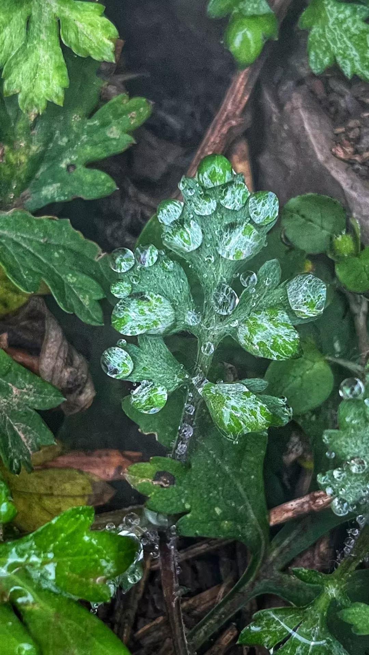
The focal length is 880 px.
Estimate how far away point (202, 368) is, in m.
0.11
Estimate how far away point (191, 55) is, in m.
0.12
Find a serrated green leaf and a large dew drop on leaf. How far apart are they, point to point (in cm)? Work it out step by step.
Serrated green leaf: pixel (211, 488), depth ≈ 11.3 cm
Large dew drop on leaf: pixel (269, 335), depth ≈ 10.5 cm
Difference in the image plane ≈ 2.1 cm
Depth difference = 11.3 - 10.5 = 0.8 cm
Total distance = sqrt(difference in the image plane^2 + depth difference^2) = sqrt(2.1^2 + 0.8^2) = 2.2 cm
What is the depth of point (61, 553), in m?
0.10
